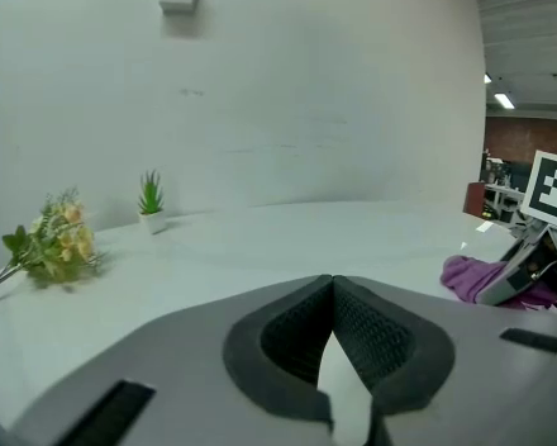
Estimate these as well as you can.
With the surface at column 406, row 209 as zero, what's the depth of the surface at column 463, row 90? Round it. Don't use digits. Thirteen centimetres
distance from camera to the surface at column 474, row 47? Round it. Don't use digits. Fifty-two centimetres
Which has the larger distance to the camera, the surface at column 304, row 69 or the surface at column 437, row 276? The surface at column 304, row 69
